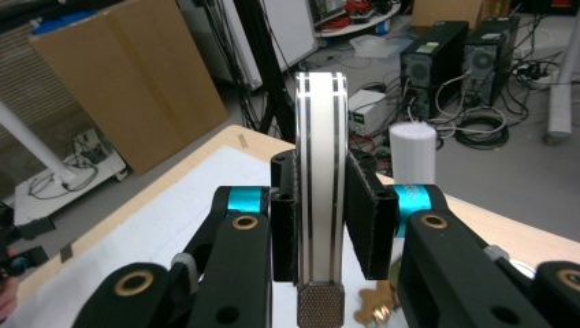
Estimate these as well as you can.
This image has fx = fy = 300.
Estimate the extra distance from the camera to the spot at pixel column 59, row 114 compared with the spot at pixel column 71, row 47. Round it. Answer in a sentence.
The extra depth of the spot at pixel column 59, row 114 over the spot at pixel column 71, row 47 is 1.0 m.

Find the distance between the spot at pixel column 141, row 60 and the camera. Round it. Answer in a sentence.
The spot at pixel column 141, row 60 has a depth from the camera of 1.7 m.

Camera distance of the spot at pixel column 272, row 100? Round it. Answer in a sentence.
The camera sees the spot at pixel column 272, row 100 at a depth of 1.5 m.

i need the depth for the spot at pixel column 74, row 144
Round it. Answer in a sentence.
From the viewpoint of this photo, the spot at pixel column 74, row 144 is 2.2 m away.

